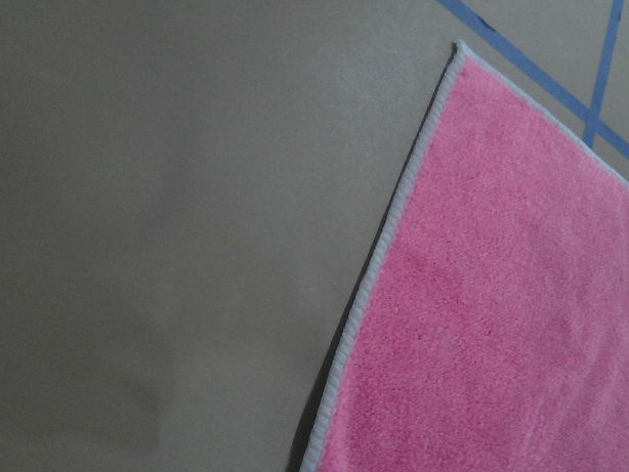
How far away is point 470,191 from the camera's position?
24.6cm

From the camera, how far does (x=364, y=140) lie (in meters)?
0.22

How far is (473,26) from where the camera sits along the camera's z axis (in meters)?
0.26

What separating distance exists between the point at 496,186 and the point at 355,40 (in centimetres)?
10.6

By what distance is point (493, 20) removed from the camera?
10.29 inches

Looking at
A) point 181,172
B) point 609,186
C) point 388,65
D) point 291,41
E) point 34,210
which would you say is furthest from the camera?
point 609,186

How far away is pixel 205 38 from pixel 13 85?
0.236 ft

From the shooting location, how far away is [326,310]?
210 mm

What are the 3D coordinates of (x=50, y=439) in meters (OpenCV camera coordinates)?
(-0.091, 0.070, 0.163)

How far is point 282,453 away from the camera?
19.8 cm

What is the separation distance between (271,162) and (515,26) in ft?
0.56

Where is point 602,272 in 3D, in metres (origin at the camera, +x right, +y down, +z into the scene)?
(0.174, 0.022, 0.284)

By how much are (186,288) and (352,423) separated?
95mm

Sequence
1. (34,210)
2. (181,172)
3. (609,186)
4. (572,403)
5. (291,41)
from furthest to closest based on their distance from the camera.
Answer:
(609,186)
(572,403)
(291,41)
(181,172)
(34,210)

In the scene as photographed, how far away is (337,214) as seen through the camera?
8.46 inches

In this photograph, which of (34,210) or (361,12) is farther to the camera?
(361,12)

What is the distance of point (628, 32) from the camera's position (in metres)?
0.32

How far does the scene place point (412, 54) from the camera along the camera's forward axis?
0.24 metres

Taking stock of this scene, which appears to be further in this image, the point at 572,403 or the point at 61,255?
the point at 572,403

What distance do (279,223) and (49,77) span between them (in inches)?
3.93

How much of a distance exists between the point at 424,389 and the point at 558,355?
9.2cm

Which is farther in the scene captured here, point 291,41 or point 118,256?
point 291,41

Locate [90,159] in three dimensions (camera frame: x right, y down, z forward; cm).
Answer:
(-8.1, -2.8, 17.3)
